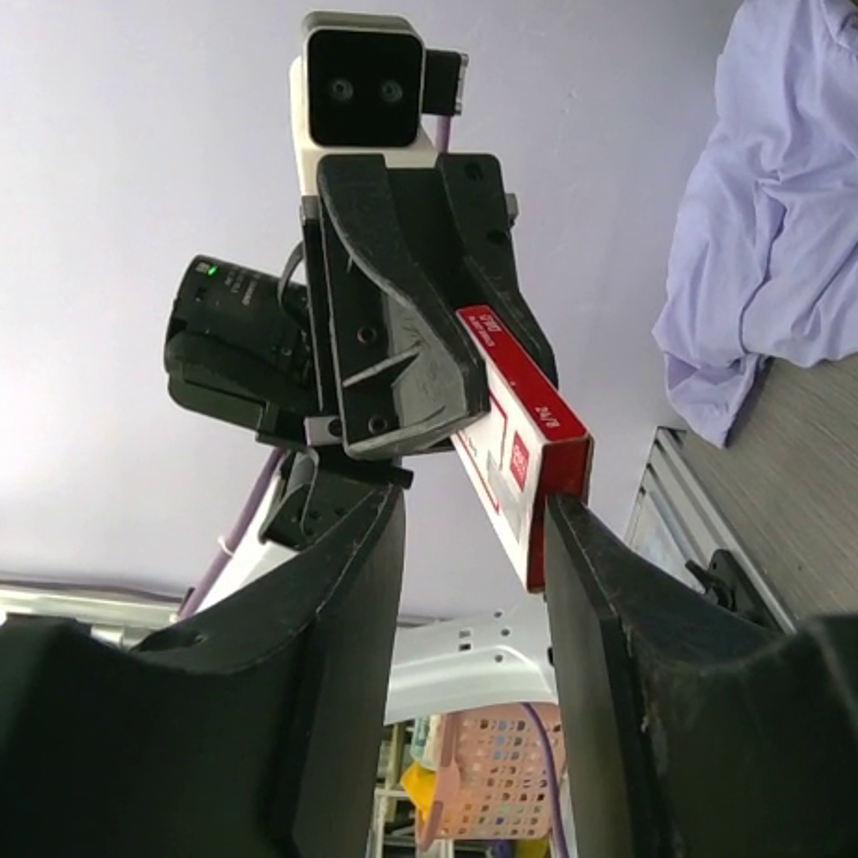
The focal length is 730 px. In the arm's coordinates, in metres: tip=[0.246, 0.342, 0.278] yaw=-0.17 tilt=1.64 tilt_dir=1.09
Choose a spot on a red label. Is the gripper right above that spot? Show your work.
Red label: at (520, 458)
Spot straight below the gripper: right of the image
Error right in the image ≈ 0.009 m, ignoring height (the point only appears left of the landing spot because of the viewpoint)
Error up in the image ≈ 0.009 m
Image right, in the arm's axes = (cos(yaw), sin(yaw)) = (cos(-0.17), sin(-0.17)) = (0.986, -0.169)
Image up, in the arm's axes = (-sin(yaw), cos(yaw)) = (0.169, 0.986)
Move = error right · image right + error up · image up = 0.009 · (0.986, -0.169) + 0.009 · (0.169, 0.986) = (0.010, 0.007) m
Target = tip + move = (0.246, 0.342) + (0.010, 0.007) = (0.256, 0.349) m
Distance to move = √(0.010² + 0.007²) = 0.012 m
Lined up (within 0.02 m)? 0.012 < 0.02, so yes
